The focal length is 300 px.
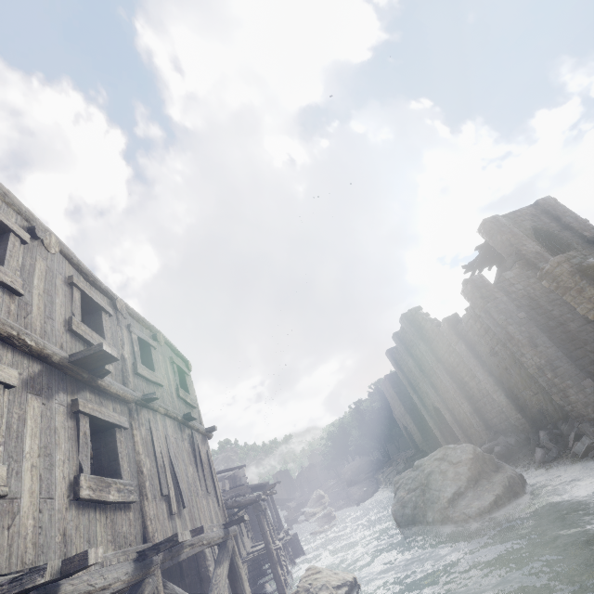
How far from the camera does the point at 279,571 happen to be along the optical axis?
15414 mm

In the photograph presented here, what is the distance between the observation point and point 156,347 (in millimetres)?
8719

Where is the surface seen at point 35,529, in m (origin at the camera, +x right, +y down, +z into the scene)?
(-2.76, 2.46, 3.14)

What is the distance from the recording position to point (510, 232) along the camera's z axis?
2105cm

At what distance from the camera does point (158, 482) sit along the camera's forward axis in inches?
231

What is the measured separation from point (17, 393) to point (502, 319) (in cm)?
2066

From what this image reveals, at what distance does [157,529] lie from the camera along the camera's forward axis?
519 centimetres

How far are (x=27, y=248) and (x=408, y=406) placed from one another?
138 ft

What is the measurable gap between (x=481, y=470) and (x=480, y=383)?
9329 millimetres

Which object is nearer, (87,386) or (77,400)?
(77,400)

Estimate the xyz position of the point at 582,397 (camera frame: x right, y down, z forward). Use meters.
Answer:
(14.24, 5.03, 14.82)

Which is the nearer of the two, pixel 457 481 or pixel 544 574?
pixel 544 574

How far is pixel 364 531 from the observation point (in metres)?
24.9

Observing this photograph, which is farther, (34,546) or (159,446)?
(159,446)

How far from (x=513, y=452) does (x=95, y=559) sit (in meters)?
23.8

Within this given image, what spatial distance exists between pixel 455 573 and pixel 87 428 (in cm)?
1444

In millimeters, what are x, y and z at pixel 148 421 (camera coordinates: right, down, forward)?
(-3256, 2729, 6492)

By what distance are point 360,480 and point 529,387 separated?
47.8m

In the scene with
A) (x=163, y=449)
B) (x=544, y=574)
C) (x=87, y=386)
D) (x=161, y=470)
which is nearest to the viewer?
(x=87, y=386)

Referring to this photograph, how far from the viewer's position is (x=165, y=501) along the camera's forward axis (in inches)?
229

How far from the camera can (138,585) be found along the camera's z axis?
168 inches

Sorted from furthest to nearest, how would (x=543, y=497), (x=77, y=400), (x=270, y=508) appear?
(x=270, y=508) → (x=543, y=497) → (x=77, y=400)

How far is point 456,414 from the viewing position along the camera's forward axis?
27.5m
